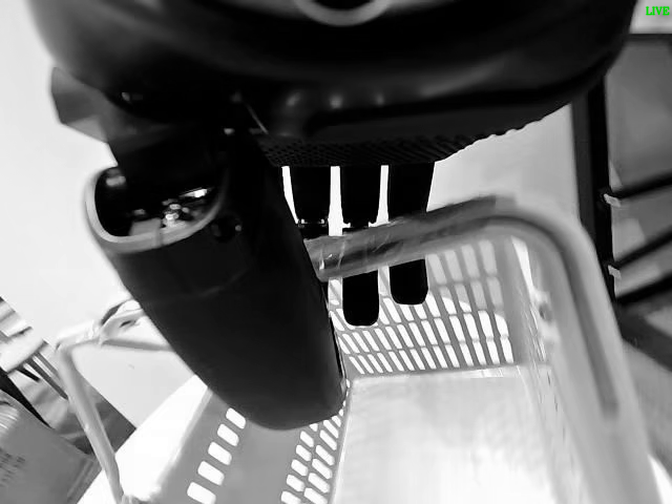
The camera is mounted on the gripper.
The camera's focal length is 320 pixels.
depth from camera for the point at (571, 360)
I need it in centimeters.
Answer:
~9.2 cm.
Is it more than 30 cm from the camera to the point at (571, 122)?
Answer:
Yes.
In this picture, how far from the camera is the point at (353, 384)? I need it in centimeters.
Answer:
~36.6 cm.
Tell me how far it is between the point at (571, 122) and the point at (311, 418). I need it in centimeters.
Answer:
~74.5 cm.
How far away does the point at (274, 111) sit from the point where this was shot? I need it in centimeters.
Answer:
~5.3 cm.
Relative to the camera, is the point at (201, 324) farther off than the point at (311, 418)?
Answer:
No.
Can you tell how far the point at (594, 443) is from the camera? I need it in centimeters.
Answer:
~9.5 cm.
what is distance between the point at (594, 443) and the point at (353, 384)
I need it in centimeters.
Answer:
~29.0 cm.
